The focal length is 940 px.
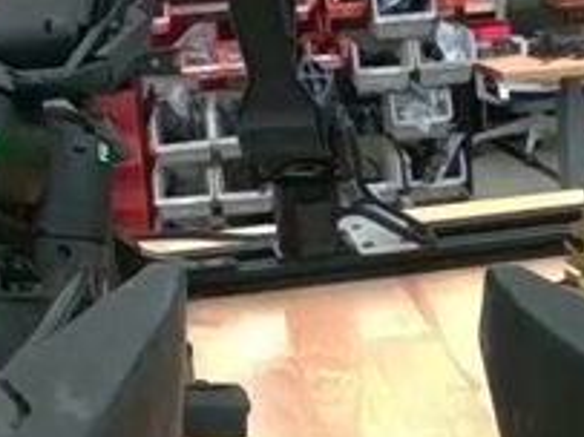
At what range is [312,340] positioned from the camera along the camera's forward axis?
645 millimetres

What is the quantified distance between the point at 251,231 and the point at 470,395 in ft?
1.160

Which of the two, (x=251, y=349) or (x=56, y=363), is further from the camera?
(x=251, y=349)

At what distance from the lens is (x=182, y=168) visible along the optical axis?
232.2cm

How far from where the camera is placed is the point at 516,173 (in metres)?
3.689

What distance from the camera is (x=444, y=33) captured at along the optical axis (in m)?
2.272

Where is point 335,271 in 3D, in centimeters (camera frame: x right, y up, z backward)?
(3.3, -4.1, -74.6)

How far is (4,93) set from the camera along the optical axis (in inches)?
14.79

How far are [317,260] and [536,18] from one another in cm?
229.0

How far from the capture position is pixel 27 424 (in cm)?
6.9

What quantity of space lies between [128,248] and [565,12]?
231.1 centimetres

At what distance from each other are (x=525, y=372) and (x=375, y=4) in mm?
2217

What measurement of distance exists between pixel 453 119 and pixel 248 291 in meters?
1.687

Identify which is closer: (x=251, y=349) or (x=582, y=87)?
(x=251, y=349)

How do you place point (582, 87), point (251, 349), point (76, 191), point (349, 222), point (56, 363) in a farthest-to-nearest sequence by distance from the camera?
point (582, 87), point (349, 222), point (251, 349), point (76, 191), point (56, 363)

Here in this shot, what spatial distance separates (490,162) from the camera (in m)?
3.934

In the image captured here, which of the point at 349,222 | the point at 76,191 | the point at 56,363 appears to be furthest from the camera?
the point at 349,222

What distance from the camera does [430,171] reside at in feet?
7.900

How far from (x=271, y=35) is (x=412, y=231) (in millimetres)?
206

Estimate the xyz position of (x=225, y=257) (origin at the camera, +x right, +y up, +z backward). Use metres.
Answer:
(-0.055, -0.031, -0.772)

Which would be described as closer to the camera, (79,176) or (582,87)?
(79,176)

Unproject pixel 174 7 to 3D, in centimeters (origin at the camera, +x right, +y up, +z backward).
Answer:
(-30.0, 53.7, -232.0)

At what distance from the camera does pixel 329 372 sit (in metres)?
0.599
